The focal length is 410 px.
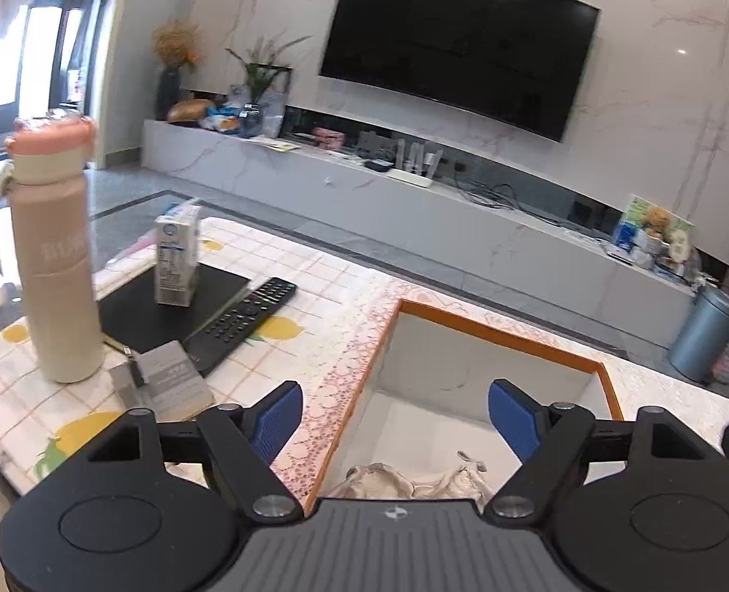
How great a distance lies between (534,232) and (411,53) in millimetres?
987

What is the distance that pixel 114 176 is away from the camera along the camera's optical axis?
2.023m

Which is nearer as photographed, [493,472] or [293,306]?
[493,472]

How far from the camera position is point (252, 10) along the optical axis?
72.70 inches

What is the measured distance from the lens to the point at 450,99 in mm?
1668

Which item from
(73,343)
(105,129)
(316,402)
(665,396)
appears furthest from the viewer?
(105,129)

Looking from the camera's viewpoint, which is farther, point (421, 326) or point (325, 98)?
point (325, 98)

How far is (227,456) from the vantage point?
75 mm

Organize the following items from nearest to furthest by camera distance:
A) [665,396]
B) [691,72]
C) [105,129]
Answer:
[665,396], [691,72], [105,129]

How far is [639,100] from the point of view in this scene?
1426 mm

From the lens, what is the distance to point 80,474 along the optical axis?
2.40 inches

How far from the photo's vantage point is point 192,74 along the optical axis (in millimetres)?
2140

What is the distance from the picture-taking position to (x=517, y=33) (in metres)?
1.431

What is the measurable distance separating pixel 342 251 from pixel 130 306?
1.327 metres

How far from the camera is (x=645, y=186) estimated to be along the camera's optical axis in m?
1.582

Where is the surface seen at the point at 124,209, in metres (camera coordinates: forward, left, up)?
(1.668, 1.140, 0.399)

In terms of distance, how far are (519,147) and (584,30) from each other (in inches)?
26.33

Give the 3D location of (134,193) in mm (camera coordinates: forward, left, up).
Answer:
(1857, 1213, 525)

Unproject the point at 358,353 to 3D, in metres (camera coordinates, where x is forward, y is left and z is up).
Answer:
(0.487, 0.007, -0.068)

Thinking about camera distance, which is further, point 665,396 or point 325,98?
point 325,98

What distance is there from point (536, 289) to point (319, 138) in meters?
1.343

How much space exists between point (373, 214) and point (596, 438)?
1827 mm

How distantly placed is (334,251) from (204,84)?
146.7 centimetres
